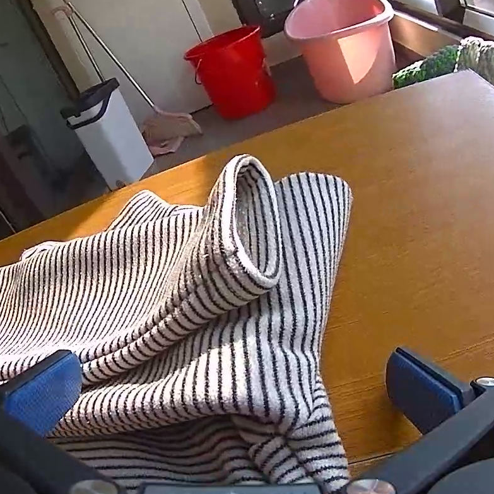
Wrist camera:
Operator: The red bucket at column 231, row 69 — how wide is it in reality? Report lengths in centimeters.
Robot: about 27.8cm
